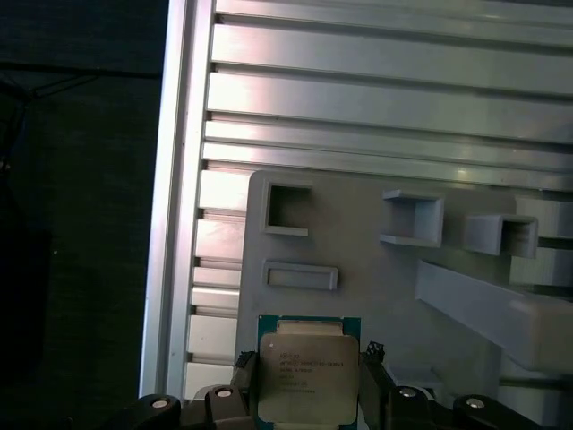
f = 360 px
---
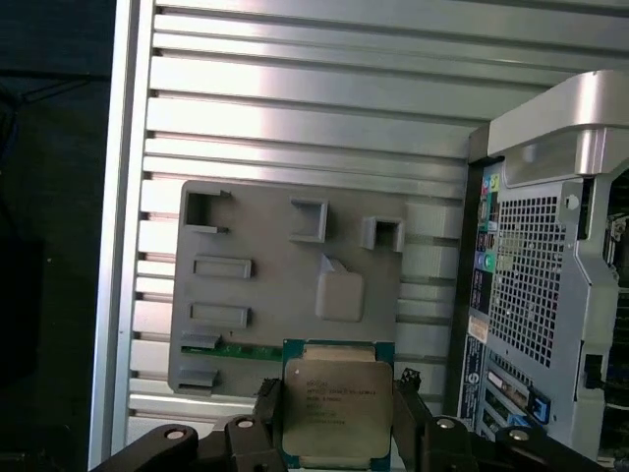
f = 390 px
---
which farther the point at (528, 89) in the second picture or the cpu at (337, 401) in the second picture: the point at (528, 89) in the second picture
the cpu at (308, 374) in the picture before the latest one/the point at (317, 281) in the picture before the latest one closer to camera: the cpu at (308, 374) in the picture before the latest one
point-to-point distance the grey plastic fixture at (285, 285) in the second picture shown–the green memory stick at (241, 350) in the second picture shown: 7.3 cm
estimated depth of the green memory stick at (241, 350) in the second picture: 36.6 cm
